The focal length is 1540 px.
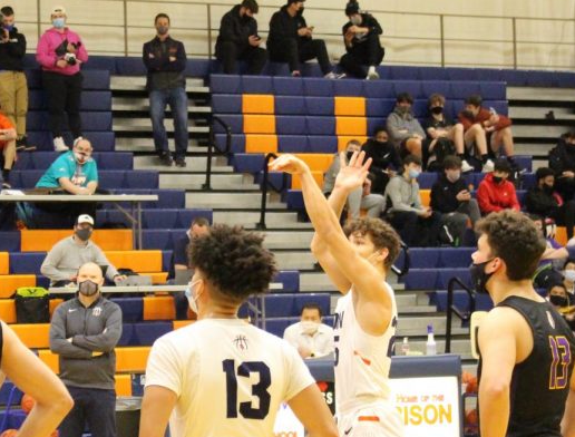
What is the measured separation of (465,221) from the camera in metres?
20.0

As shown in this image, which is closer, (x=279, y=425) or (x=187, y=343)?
(x=187, y=343)

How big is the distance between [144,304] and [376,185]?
456 centimetres

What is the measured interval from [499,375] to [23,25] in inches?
720

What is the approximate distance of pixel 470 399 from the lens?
16587mm

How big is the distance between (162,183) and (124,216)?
148 centimetres

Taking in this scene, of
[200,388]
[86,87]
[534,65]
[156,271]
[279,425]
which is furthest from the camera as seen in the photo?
[534,65]

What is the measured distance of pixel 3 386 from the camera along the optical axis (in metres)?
14.9

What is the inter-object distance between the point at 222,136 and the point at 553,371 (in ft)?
53.8

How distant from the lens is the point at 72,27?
23183 millimetres

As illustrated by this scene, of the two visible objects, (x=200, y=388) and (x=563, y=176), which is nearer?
(x=200, y=388)

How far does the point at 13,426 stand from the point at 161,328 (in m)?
2.62

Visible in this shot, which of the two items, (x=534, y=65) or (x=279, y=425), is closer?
(x=279, y=425)

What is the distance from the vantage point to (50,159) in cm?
1943

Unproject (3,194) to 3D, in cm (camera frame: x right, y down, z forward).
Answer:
(-323, -27, 1748)

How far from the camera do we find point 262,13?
24.5 m

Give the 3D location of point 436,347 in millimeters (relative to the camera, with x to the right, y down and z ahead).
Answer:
(1725, 1493, 17881)

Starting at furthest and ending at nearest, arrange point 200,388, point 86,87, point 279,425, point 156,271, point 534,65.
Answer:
1. point 534,65
2. point 86,87
3. point 156,271
4. point 279,425
5. point 200,388

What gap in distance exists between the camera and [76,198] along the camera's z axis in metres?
17.8

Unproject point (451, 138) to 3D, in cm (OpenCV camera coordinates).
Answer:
(232, -112, 2175)

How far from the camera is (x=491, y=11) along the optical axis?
2650 centimetres

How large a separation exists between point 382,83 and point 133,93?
12.5 ft

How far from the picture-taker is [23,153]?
19.4 m
